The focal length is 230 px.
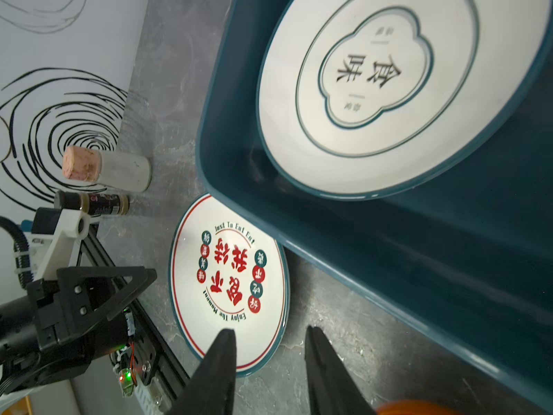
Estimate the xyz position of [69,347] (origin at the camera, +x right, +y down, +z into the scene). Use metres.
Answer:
(-0.286, 0.181, 0.311)

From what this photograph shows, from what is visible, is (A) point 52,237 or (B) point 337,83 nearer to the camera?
(B) point 337,83

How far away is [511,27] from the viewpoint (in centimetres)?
12.8

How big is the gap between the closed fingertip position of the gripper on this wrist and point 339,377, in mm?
36

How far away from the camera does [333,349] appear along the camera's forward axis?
7.8 centimetres

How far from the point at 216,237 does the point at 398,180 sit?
232 millimetres

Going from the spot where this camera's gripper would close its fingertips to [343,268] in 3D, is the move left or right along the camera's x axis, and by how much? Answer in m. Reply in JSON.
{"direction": "right", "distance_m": 0.045}

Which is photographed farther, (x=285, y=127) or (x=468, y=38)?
(x=285, y=127)

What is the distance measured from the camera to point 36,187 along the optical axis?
0.487 metres

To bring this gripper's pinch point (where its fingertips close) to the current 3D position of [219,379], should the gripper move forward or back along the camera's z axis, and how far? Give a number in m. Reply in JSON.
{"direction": "back", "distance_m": 0.027}

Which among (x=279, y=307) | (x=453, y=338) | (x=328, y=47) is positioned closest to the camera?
(x=453, y=338)

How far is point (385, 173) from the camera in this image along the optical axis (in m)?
0.156

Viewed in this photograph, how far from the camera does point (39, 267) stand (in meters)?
0.247

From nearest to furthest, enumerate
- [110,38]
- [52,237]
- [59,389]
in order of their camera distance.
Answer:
[52,237] < [110,38] < [59,389]

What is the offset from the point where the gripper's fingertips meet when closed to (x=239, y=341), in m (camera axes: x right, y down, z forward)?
(-0.040, 0.097, 0.177)

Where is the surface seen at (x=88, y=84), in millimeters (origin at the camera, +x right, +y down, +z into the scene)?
(-411, -252, 489)

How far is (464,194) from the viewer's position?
167 millimetres

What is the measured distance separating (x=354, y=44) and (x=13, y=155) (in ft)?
2.106

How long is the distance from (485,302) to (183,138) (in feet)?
1.281

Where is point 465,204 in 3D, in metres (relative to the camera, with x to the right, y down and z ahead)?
(0.132, -0.002, 0.167)

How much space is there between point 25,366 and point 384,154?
44.8cm

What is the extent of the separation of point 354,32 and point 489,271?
0.634ft

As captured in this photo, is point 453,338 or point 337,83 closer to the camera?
point 453,338

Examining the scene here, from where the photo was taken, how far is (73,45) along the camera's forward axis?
451mm

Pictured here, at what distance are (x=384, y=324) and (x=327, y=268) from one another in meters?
0.091

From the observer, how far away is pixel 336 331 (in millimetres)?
217

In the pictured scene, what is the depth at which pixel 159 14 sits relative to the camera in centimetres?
43.2
